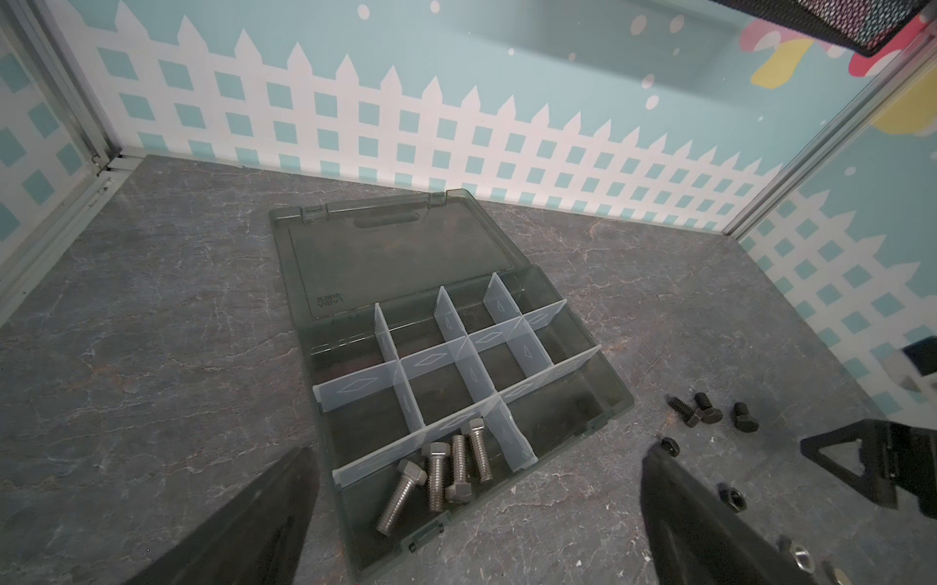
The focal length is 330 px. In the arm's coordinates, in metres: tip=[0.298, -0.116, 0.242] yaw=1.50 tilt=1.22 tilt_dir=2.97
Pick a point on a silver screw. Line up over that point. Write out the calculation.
Silver screw: pixel (411, 472)
Spot straight below the gripper: (403, 550)
Gap right in the image ≈ 0.002 m
Gap up in the image ≈ 0.050 m
Image right, in the arm's axes = (cos(yaw), sin(yaw)) = (cos(1.50), sin(1.50)) = (0.071, 0.997)
Image up, in the arm's axes = (-sin(yaw), cos(yaw)) = (-0.997, 0.071)
Move = gap right × image right + gap up × image up = 0.002 × (0.071, 0.997) + 0.050 × (-0.997, 0.071) = (-0.050, 0.006) m
Goal = tip + move = (0.298, -0.116) + (-0.050, 0.006) = (0.248, -0.110) m
Distance to move = √((-0.050)² + 0.006²) = 0.050 m
Lined up before moving (within 0.02 m)? 0.050 ≥ 0.02, so no
